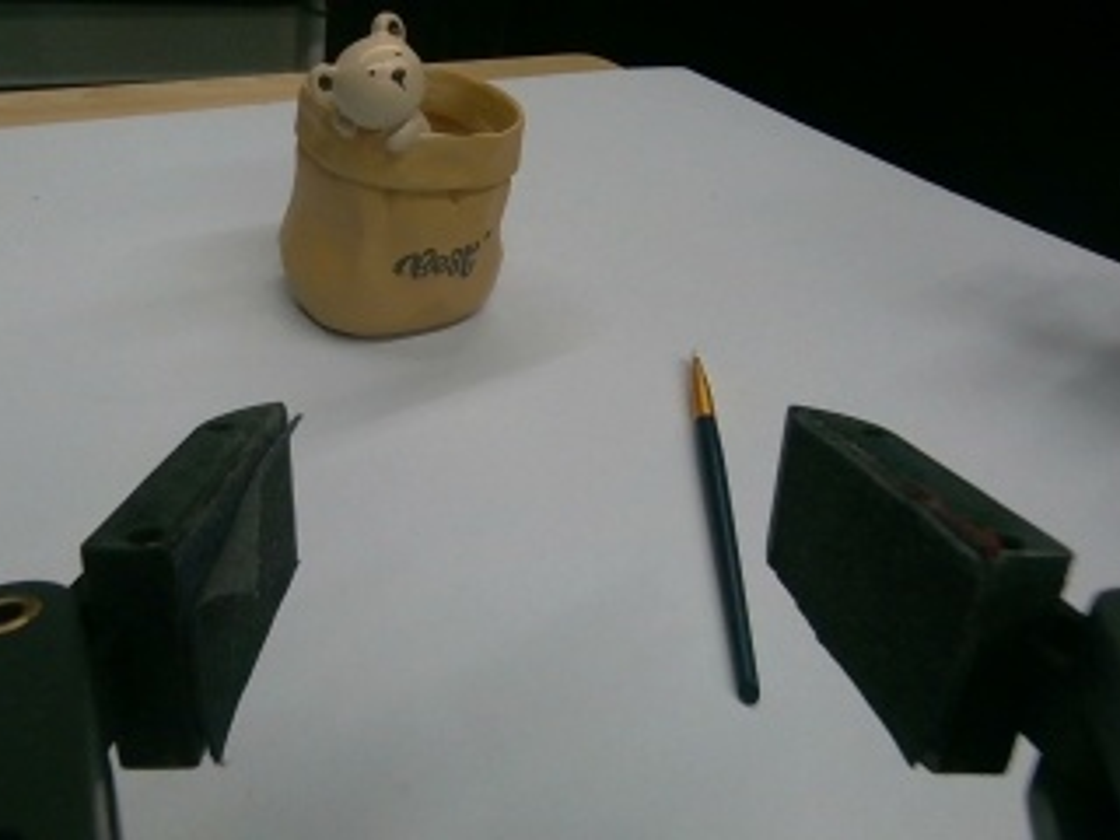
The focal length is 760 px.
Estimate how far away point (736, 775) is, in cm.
17.8
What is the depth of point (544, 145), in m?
0.459
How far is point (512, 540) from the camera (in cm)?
22.1
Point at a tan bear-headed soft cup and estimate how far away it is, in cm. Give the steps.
Position in the image: (393, 225)
Edge pixels: (294, 189), (502, 216)
Size in pixels = sqrt((502 - 294)**2 + (216 - 189)**2) = 210 px
Real size ~ 7.4 cm
Distance = focal length * real size / size in pixels = 760 * 7.4 / 210 = 26.8 cm
